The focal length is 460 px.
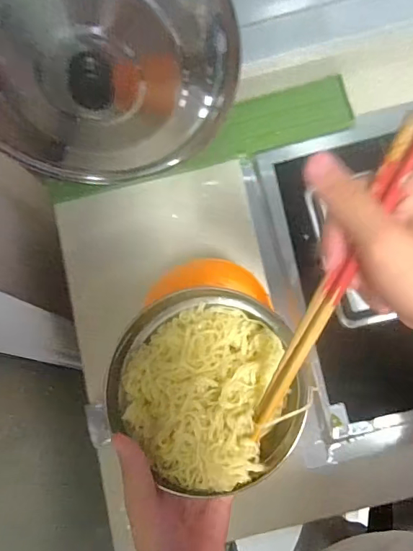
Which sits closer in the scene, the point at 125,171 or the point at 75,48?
the point at 75,48

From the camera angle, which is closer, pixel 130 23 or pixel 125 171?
pixel 130 23

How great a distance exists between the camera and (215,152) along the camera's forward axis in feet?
2.418

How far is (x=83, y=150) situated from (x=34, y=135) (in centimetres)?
6.2

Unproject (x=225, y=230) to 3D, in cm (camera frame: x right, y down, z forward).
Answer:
(3.5, -5.7, 69.3)

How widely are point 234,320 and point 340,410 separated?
281mm

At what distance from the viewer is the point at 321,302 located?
0.258 meters

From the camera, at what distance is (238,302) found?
341mm

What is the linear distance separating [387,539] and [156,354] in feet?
0.942

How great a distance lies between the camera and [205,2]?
57.1 centimetres

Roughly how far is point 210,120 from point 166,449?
18.87 inches

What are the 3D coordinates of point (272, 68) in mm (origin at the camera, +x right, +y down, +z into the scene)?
(102, -282, 690)

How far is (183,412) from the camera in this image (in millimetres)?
315

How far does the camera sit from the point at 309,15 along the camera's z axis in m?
0.662

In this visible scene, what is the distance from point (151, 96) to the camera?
0.625m

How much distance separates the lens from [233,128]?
2.354 ft

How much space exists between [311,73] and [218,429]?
566 millimetres

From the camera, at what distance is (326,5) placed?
653mm

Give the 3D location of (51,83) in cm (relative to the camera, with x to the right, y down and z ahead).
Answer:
(-15.8, -19.7, 55.9)

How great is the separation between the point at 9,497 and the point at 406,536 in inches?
17.26
